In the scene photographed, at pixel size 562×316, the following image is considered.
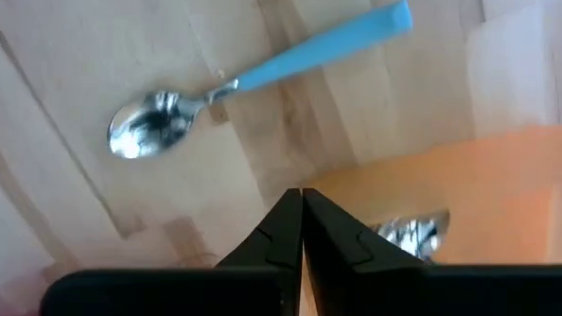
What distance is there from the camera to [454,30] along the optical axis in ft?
0.53

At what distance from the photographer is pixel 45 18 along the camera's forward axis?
0.14 metres

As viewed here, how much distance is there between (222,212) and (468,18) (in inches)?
6.82

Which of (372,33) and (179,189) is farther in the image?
(179,189)

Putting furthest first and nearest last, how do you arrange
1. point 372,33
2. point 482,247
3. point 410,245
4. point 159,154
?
point 482,247
point 410,245
point 159,154
point 372,33

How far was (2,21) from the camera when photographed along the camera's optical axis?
14.0 centimetres

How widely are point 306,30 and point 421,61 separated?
6.6 centimetres

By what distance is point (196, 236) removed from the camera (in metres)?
0.19

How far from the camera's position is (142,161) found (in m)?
0.17

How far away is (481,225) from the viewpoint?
216 mm

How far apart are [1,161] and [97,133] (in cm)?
5.4

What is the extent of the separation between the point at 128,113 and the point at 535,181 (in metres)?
0.25

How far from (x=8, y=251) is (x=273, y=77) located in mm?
186

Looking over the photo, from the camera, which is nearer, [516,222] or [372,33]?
[372,33]

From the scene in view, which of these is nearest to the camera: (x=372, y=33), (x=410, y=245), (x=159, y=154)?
(x=372, y=33)

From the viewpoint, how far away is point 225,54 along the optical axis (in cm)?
15.5

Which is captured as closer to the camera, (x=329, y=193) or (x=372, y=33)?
(x=372, y=33)

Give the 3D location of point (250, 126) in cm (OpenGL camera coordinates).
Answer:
(-1.7, 1.7, -16.9)

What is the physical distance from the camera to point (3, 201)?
0.556ft

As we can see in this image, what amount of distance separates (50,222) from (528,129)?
0.952 feet

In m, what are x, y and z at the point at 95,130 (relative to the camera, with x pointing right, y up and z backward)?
(-0.099, 0.015, -0.162)

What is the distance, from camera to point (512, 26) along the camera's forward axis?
0.17 meters

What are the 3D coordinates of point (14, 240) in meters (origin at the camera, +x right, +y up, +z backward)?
(-0.156, -0.049, -0.178)
